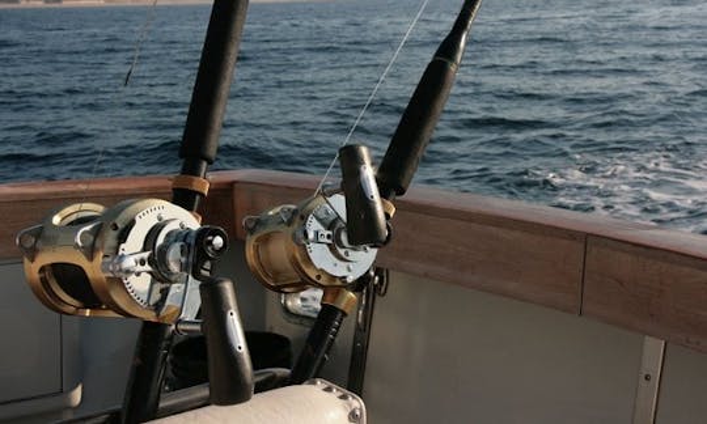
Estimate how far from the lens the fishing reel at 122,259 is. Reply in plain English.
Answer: Looks like 4.0 ft.
